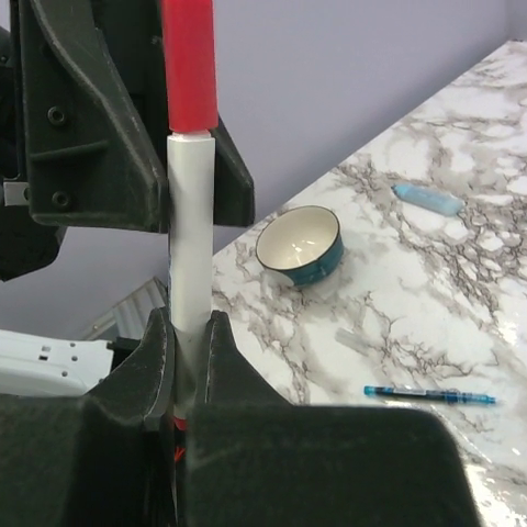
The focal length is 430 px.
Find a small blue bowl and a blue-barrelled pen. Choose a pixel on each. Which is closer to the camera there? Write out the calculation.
Small blue bowl: pixel (299, 246), depth: about 59.2 cm
Blue-barrelled pen: pixel (452, 395), depth: about 40.3 cm
Comparison: 40.3 < 59.2
Answer: blue-barrelled pen
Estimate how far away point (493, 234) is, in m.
0.50
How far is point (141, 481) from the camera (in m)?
0.06
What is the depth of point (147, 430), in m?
0.05
